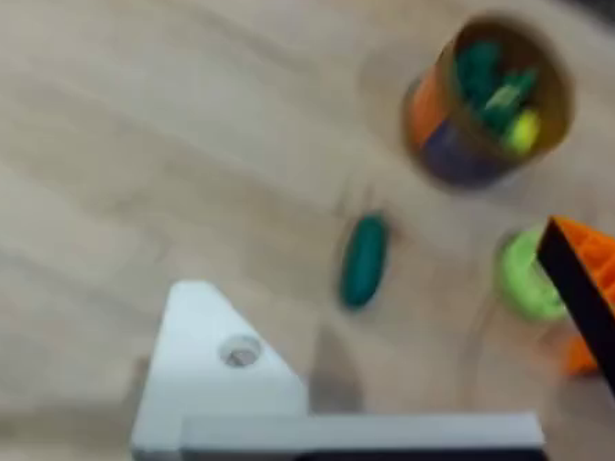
Check whether the distance from the camera to the holder at (453, 143) is below 73 cm. Reply YES or NO. YES
How far off is the spot at pixel (387, 179) from whoever took this picture? The spot at pixel (387, 179) is at a depth of 57.9 cm.
How far does the spot at pixel (589, 169) lie from the point of view of this shot? The distance from the camera to the spot at pixel (589, 169) is 71.6 cm.
What is the distance between the holder at (453, 143) and the spot at pixel (589, 169), measured point to point? Taking depth into account, the holder at (453, 143) and the spot at pixel (589, 169) are 29.9 cm apart.
Estimate the distance that separates the spot at pixel (445, 179) and the spot at pixel (24, 134). Straight-line distance, the spot at pixel (445, 179) to the spot at pixel (24, 134): 43.7 cm.
Can you tell how far the spot at pixel (445, 179) is from the camera? The range from the camera to the spot at pixel (445, 179) is 59.0 cm.
